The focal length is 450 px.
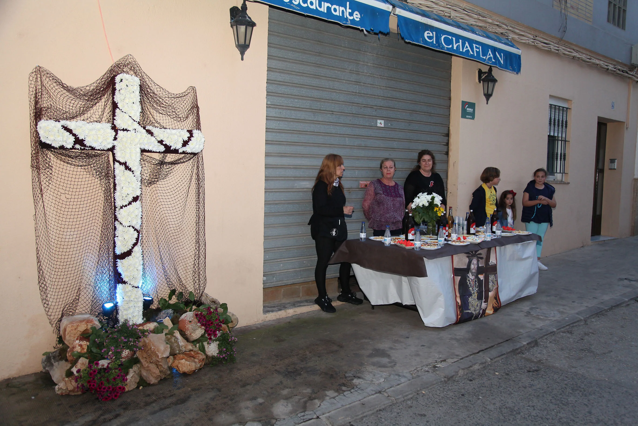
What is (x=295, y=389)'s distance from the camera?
3602 mm

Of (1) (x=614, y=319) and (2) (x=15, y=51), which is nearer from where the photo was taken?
(2) (x=15, y=51)

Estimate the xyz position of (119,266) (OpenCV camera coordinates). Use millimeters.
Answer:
(-1681, 448, 3826)

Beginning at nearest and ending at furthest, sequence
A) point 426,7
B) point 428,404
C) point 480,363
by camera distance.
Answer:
point 428,404 → point 480,363 → point 426,7

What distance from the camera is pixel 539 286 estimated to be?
700cm

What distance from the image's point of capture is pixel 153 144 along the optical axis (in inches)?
155

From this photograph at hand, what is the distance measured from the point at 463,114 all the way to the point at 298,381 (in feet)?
17.6

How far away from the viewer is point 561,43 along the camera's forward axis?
9.30 metres

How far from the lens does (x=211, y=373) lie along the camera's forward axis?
12.7 ft

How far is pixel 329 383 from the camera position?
371cm

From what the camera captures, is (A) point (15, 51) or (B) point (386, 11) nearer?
(A) point (15, 51)

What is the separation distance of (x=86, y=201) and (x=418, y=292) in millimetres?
3386

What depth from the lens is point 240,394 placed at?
351 centimetres

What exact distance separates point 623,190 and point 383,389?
10.9 metres

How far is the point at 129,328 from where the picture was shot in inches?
147

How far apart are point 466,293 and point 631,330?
1.92 m

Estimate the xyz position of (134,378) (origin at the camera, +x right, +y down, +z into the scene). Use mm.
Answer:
(-1456, 1303, 3586)

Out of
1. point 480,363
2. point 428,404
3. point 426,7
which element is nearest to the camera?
point 428,404

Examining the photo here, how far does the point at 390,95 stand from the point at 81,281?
4670mm

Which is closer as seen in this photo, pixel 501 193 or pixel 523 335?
pixel 523 335

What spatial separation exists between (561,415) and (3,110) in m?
4.89

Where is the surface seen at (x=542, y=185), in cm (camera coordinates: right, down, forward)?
(397, -49, 806)

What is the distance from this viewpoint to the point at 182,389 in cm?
359
